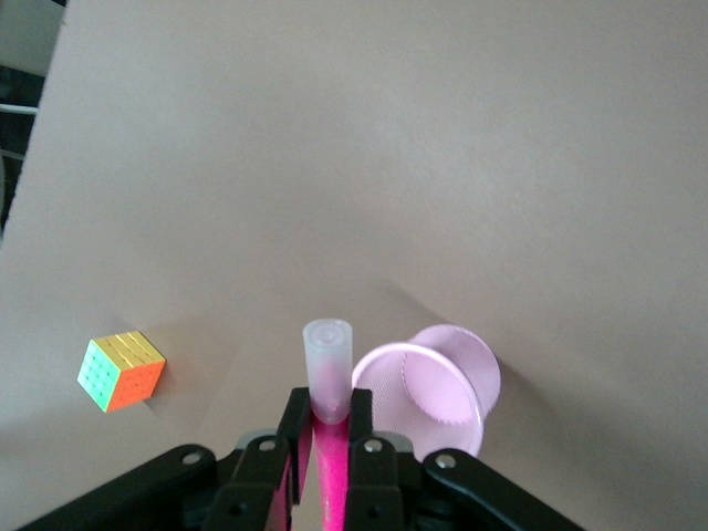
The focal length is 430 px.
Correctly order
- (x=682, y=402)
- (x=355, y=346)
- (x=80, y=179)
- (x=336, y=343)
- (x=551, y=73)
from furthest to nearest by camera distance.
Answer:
(x=80, y=179), (x=355, y=346), (x=551, y=73), (x=682, y=402), (x=336, y=343)

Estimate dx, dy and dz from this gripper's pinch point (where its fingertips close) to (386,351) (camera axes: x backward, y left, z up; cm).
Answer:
(-10.8, -2.9, 1.1)

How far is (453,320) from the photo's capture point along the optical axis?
1.142ft

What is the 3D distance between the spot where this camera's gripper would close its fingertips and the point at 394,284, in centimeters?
21.6

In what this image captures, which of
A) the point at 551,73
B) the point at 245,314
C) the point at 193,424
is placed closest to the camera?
the point at 551,73

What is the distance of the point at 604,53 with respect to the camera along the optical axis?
11.44 inches

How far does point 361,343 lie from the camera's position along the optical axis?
0.387 meters

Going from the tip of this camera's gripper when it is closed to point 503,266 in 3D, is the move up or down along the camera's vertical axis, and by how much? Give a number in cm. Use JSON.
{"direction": "up", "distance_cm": 6.5}

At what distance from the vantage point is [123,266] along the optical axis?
0.531 metres

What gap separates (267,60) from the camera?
1.370ft

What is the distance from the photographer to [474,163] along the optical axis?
33.4cm

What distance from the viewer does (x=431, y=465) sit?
0.109 metres

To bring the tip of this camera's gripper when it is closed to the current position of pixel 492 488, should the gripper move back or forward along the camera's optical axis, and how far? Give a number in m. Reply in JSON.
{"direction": "back", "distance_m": 0.065}

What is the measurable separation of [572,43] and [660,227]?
141mm

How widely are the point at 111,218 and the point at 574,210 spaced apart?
0.521 metres

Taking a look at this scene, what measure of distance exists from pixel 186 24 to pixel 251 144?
16.5 centimetres

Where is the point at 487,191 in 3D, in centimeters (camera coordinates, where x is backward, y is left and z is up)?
(-33.1, -10.1, 6.0)

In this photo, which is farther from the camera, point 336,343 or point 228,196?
point 228,196

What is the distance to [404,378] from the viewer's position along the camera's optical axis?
36.2cm

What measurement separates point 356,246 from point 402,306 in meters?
0.068

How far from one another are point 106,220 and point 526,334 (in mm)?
510

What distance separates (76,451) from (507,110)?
0.690 m

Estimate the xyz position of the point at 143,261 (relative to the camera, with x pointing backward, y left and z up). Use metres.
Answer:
(-0.515, 0.258, 0.010)

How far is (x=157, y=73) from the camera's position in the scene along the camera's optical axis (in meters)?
0.487

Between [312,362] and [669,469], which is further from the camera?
[669,469]

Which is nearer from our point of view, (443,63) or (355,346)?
(443,63)

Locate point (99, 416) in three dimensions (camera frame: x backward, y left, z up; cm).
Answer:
(-57.1, 34.7, -19.7)
